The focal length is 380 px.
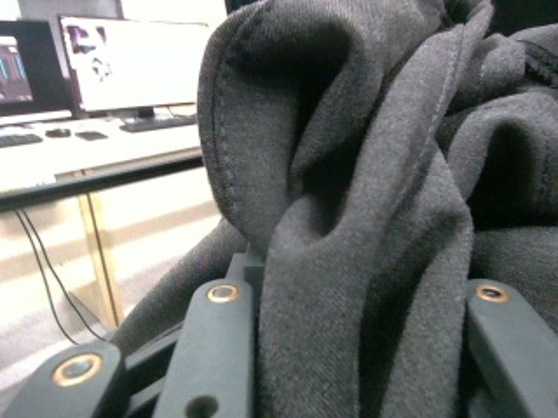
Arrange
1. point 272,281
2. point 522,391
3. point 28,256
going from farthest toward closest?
1. point 28,256
2. point 272,281
3. point 522,391

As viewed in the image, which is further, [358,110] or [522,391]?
[358,110]

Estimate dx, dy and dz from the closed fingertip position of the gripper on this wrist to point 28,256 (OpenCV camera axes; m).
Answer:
(-0.818, 0.147, 1.141)

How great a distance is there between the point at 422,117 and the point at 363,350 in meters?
0.047

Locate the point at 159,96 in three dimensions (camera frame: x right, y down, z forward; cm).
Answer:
(-50.7, -48.0, 164.0)

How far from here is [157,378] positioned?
0.070m

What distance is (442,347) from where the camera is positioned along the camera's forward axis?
0.065 m

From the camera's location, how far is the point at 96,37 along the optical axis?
142.6 centimetres

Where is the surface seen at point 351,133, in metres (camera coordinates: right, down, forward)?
(0.016, -0.016, 0.080)

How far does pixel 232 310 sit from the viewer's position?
72mm

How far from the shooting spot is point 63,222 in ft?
4.254

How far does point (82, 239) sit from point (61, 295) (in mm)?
208

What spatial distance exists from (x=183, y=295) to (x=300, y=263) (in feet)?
0.152

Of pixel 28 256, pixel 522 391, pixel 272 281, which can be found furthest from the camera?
pixel 28 256

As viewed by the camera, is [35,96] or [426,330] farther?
[35,96]

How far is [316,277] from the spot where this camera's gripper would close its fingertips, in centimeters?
4.7

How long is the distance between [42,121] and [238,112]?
160.5cm

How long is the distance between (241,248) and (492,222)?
6.9 centimetres

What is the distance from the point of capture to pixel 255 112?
0.260ft

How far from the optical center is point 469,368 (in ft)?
0.219

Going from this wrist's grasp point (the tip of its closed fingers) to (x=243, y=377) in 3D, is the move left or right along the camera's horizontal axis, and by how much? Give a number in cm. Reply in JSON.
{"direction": "left", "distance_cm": 2.1}

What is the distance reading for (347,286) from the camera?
66 millimetres

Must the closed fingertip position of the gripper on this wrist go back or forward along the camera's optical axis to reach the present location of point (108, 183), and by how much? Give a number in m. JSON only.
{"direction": "forward", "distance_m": 0.871}

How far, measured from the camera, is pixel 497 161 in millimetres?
92

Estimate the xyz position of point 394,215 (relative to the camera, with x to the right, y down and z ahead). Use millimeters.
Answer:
(23, 1, 73)

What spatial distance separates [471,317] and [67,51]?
1636 millimetres
